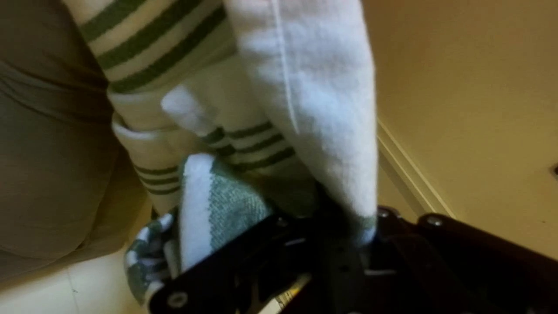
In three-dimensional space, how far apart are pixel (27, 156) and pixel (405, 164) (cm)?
about 136 centimeters

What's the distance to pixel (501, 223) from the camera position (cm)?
about 104 centimeters

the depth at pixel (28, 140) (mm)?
about 225 millimeters

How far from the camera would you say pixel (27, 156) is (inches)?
about 9 inches

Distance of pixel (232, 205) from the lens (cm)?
about 13 centimeters

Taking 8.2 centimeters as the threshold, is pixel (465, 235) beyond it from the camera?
yes

